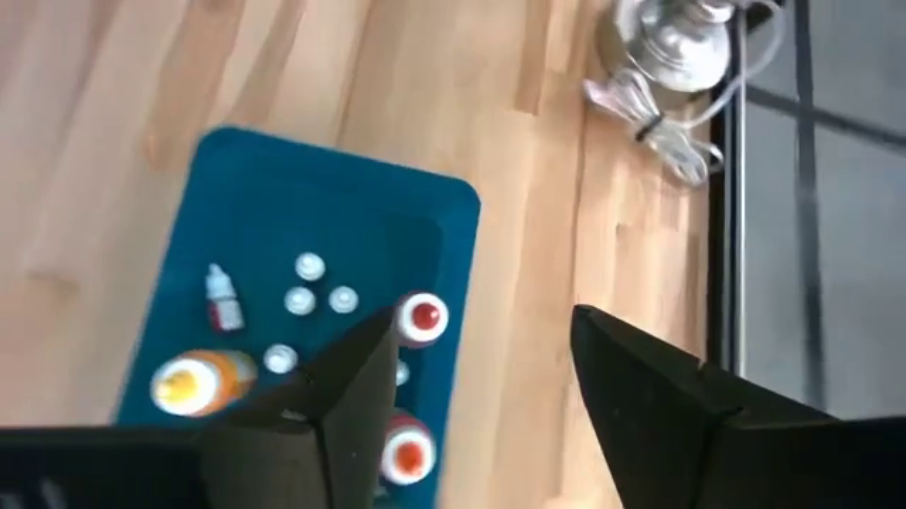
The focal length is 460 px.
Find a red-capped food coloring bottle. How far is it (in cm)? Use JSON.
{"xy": [228, 323], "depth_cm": 30.9}
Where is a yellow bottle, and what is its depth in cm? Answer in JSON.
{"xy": [203, 379], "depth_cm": 23.5}
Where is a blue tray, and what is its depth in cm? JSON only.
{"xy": [285, 198], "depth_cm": 35.1}
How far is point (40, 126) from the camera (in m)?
0.326
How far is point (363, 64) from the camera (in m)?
0.393
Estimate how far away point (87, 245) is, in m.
0.317
